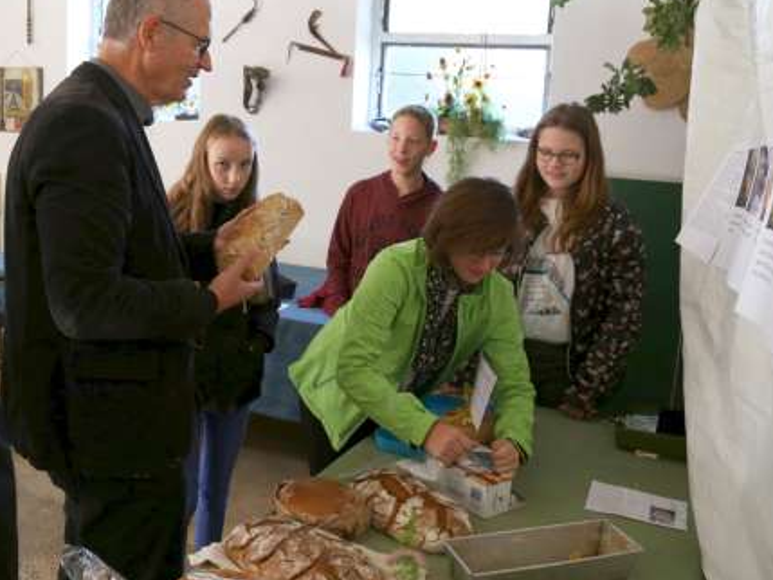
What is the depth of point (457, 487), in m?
1.39
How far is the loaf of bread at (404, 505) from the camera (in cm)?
126.5
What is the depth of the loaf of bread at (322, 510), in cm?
125.6
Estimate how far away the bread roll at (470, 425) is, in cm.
156.3
